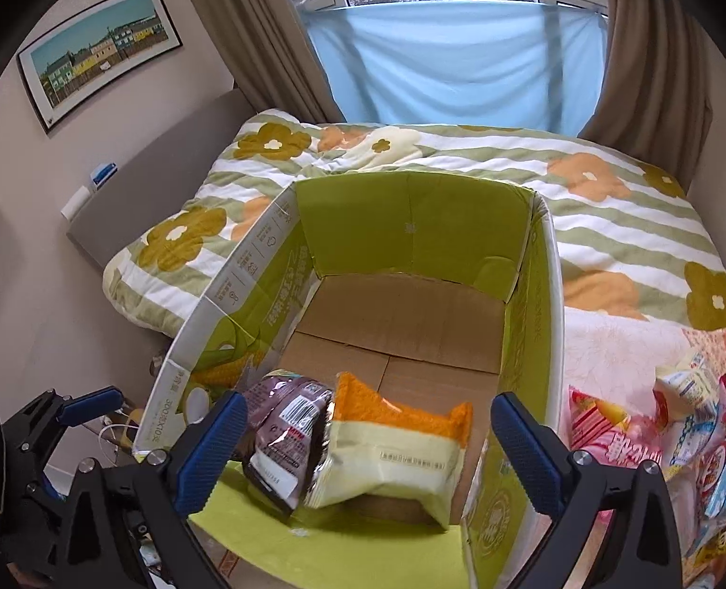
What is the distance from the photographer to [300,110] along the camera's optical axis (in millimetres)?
1199

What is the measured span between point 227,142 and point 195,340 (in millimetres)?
1226

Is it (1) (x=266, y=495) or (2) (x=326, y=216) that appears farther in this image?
(2) (x=326, y=216)

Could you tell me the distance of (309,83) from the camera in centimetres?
110.6

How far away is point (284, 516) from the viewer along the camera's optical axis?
0.157 metres

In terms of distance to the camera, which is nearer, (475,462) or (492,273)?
(475,462)

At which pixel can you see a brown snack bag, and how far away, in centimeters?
[286,435], 17.8 centimeters

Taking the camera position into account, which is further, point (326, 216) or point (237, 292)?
point (326, 216)

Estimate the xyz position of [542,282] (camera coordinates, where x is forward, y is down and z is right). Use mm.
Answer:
(163, -10, 115)

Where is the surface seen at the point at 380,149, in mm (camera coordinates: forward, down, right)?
(902, -492, 59)

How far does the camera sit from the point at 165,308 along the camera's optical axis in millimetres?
645

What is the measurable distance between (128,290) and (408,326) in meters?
0.849

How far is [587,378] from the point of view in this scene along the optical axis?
0.208 m

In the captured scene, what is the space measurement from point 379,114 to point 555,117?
872mm

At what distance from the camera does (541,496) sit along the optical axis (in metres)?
0.057

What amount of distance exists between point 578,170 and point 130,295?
55.51 inches

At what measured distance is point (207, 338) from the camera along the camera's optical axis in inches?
8.81

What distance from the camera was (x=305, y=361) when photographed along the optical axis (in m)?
0.303
